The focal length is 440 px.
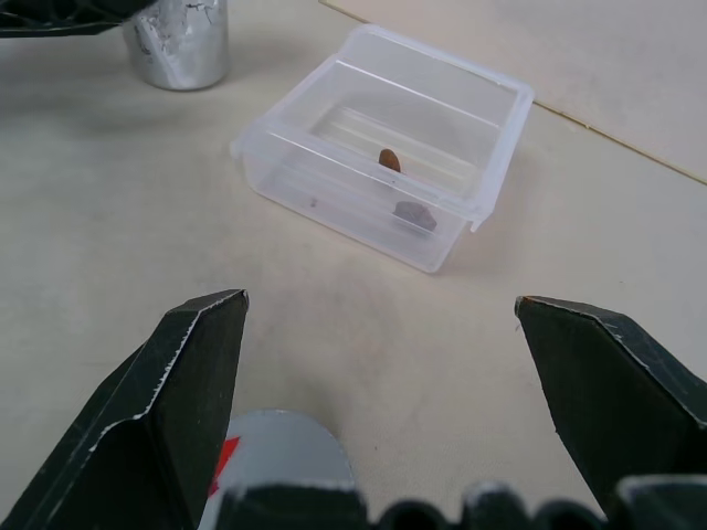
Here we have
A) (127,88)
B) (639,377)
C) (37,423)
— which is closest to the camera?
(639,377)

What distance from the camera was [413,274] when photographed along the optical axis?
196 mm

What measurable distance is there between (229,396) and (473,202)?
0.381ft

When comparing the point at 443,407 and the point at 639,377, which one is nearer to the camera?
the point at 639,377

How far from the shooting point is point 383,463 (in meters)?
0.14

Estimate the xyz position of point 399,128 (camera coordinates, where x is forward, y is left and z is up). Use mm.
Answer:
(248, -29, 77)

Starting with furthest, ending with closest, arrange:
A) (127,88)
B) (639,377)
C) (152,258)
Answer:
(127,88), (152,258), (639,377)

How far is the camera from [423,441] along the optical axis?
15.0 cm

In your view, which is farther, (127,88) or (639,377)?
(127,88)

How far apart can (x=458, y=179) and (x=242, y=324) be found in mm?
169

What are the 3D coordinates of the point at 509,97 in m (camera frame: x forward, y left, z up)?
(0.218, -0.081, 0.084)

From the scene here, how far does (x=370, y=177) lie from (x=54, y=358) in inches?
5.07

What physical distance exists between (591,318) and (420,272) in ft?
0.40

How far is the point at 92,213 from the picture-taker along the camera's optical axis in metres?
0.18

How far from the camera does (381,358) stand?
0.17 metres

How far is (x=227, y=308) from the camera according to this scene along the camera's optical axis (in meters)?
0.09

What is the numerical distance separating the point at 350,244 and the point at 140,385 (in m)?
0.15

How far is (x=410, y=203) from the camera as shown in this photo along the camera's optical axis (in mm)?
171

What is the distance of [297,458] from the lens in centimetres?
13.7

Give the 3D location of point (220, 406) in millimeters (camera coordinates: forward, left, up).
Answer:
(82, 24, -27)

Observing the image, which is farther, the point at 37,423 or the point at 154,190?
the point at 154,190

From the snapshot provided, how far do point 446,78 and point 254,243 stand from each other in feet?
0.43

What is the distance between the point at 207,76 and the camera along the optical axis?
24.4 centimetres
